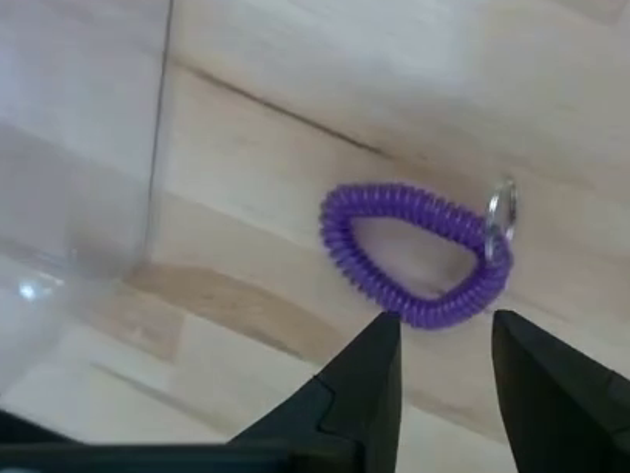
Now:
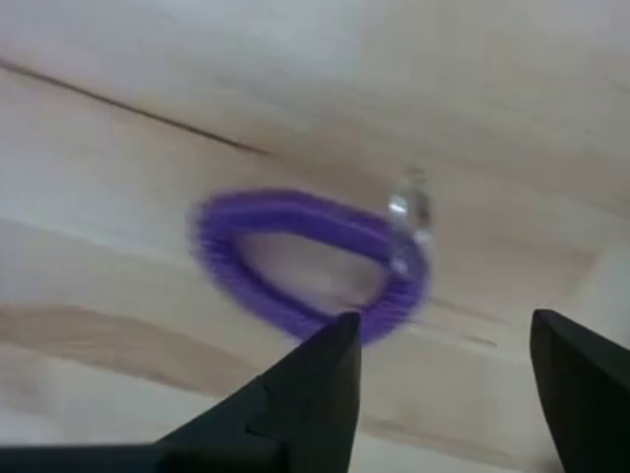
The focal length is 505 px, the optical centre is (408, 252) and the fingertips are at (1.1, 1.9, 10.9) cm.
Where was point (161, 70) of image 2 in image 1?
[317, 85]
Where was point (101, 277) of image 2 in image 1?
[239, 247]
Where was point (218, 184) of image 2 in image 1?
[346, 177]
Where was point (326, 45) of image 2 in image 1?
[447, 71]
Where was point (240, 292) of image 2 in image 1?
[348, 271]
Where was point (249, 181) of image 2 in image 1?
[372, 176]
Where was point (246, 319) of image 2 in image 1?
[349, 295]
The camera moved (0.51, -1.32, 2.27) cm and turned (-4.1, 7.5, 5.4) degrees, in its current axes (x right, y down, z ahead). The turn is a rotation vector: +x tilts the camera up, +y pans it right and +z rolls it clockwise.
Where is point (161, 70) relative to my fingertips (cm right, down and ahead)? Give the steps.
In image 1: (317, 85)
Lens distortion: small
Without the rotation = (317, 85) rotated by (4.1, -7.5, -5.4) degrees = (225, 50)
Shift in x = 225 - 161 = 64 px
Pixels from centre = 225 - 408 = -183 px
Depth = (focal length * move right - pixels from centre * move ahead) / shift = (505 * 0.51 - (-183) * 2.27) / 64 = (257.55 - (-415.41)) / 64 = 672.96 / 64 = 10.5 cm
Right of the camera = (x - centre x) * depth / focal length = (161 - 408) * 10.5 / 505 = -5.1 cm
Down from the camera = (y - centre y) * depth / focal length = (70 - 252) * 10.5 / 505 = -3.8 cm
Offset = (right, down, depth) - fingertips = (-5.1, -3.8, 10.5) - (1.1, 1.9, 10.9) = (-6.2, -5.7, -0.4) cm
Is that point where the fingertips would close? no
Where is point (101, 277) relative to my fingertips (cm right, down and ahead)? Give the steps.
In image 1: (239, 247)
Lens distortion: small
Without the rotation = (239, 247) rotated by (4.1, -7.5, -5.4) degrees = (160, 230)
Shift in x = 160 - 101 = 59 px
Pixels from centre = 160 - 408 = -248 px
Depth = (focal length * move right - pixels from centre * move ahead) / shift = (505 * 0.51 - (-248) * 2.27) / 59 = (257.55 - (-562.96)) / 59 = 820.51 / 59 = 13.9 cm
Right of the camera = (x - centre x) * depth / focal length = (101 - 408) * 13.9 / 505 = -8.5 cm
Down from the camera = (y - centre y) * depth / focal length = (277 - 252) * 13.9 / 505 = 0.7 cm
Offset = (right, down, depth) - fingertips = (-8.5, 0.7, 13.9) - (1.1, 1.9, 10.9) = (-9.6, -1.2, 3.0) cm
Is that point where the fingertips would close? no
